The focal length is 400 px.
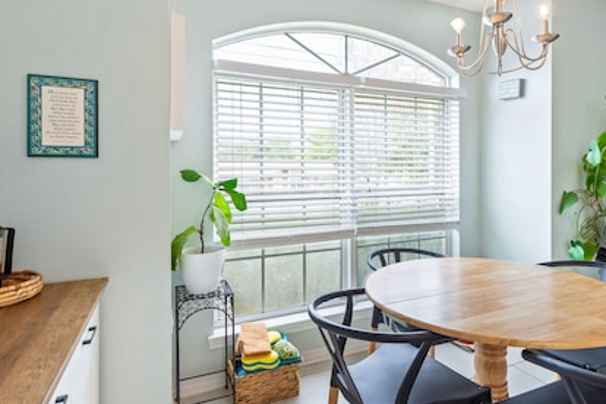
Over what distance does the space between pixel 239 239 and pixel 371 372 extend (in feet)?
4.09

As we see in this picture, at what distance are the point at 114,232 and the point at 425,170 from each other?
90.3 inches

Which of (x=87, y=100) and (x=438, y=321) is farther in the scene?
(x=87, y=100)

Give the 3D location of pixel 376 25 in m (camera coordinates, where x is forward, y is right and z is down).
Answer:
(2.88, 0.57, -1.34)

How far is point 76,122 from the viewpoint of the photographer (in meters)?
1.61

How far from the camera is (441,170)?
3.19 meters

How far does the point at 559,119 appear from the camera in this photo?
2677mm

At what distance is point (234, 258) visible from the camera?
107 inches

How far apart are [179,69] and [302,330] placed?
184 cm

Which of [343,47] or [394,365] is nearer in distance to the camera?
[394,365]

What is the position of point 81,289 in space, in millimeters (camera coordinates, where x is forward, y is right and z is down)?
(1558, -789, 309)

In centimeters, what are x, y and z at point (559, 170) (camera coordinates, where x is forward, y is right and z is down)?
(271, 190, -23)

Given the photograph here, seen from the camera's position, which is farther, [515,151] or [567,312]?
[515,151]

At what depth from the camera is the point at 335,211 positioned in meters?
2.82

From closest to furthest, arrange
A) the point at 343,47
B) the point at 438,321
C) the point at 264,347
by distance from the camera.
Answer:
the point at 438,321 < the point at 264,347 < the point at 343,47

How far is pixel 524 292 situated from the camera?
158 centimetres

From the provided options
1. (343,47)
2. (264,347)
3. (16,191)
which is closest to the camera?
(16,191)

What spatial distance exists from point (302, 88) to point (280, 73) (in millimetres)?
208

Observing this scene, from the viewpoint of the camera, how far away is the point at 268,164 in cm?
265

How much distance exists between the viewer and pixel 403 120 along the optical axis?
3.02 meters

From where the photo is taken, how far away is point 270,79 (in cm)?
261

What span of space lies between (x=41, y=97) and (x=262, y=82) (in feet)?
4.35

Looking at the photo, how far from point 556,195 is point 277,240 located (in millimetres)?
2048
